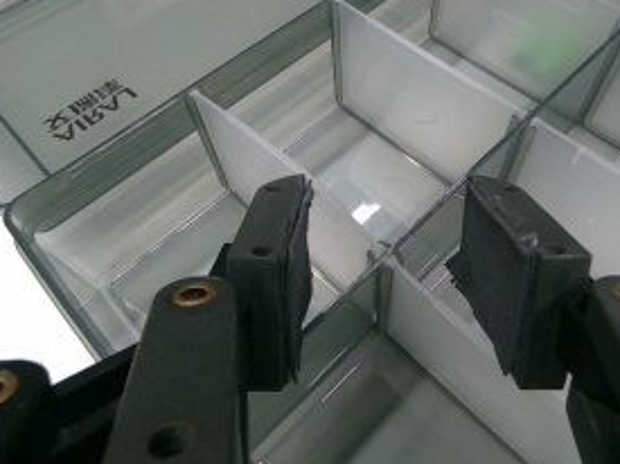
**closer one? the white divider at 406,309 / pixel 125,64**
The white divider at 406,309.

**Distance between pixel 125,64 and pixel 251,262 please**
15.2 centimetres.

**For my depth test, please say which of pixel 594,329 and pixel 582,212 is the farther object.**
Pixel 582,212.

**From the camera, how far is pixel 600,131?**
14.9 centimetres.

**Where along the depth axis is pixel 323,273, counting from the camera?**
13.8 centimetres.

**Guess how far pixel 273,435 is from the lens.**
11.8 centimetres.

**need distance the white divider at 406,309 to pixel 594,329**
4.9 centimetres.

